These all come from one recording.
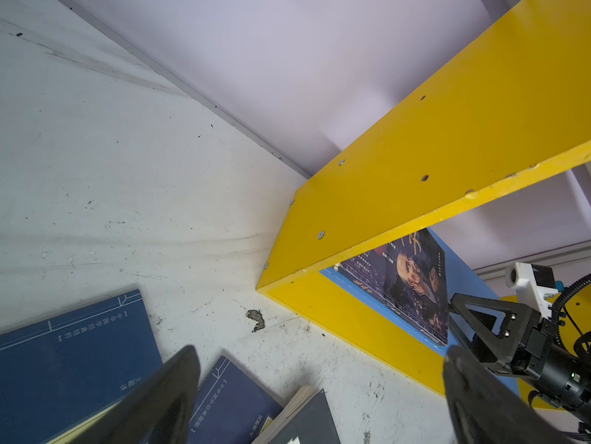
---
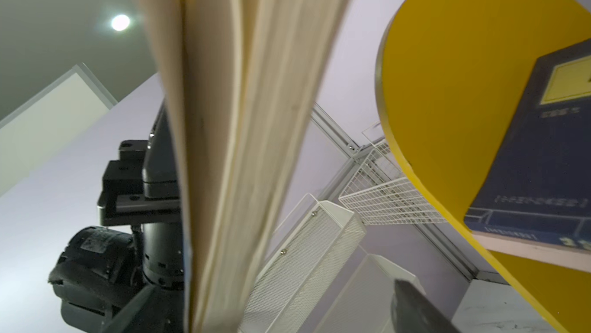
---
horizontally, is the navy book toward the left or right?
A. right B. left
A. right
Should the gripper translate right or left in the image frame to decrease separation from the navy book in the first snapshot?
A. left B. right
A. left
